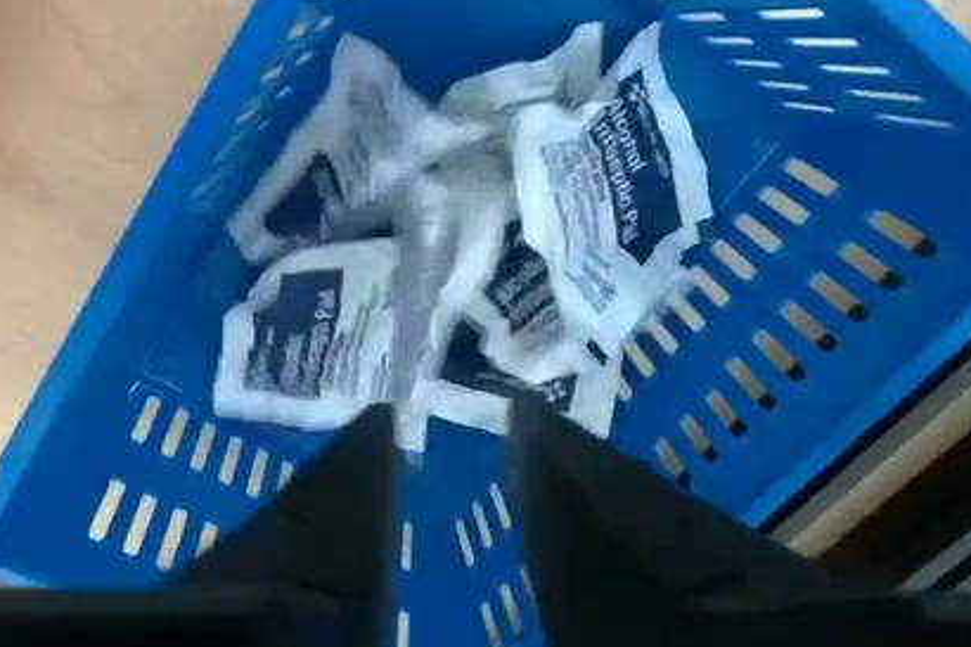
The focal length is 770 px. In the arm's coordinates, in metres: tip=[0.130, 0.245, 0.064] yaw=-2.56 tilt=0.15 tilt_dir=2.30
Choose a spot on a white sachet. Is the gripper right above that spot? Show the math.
White sachet: pixel (368, 138)
Going straight down, the gripper lands at: (427, 292)
Offset right in the picture ≈ -0.011 m
Offset up in the picture ≈ 0.024 m
Picture right, in the arm's axes = (cos(yaw), sin(yaw)) = (cos(-2.56), sin(-2.56)) = (-0.836, -0.549)
Picture up, in the arm's axes = (-sin(yaw), cos(yaw)) = (0.549, -0.836)
Move = offset right × picture right + offset up × picture up = -0.011 × (-0.836, -0.549) + 0.024 × (0.549, -0.836) = (0.022, -0.014) m
Target = tip + move = (0.130, 0.245) + (0.022, -0.014) = (0.152, 0.231) m
Distance to move = √(0.022² + (-0.014)²) = 0.026 m
Lined up (within 0.02 m)? 0.026 ≥ 0.02, so no
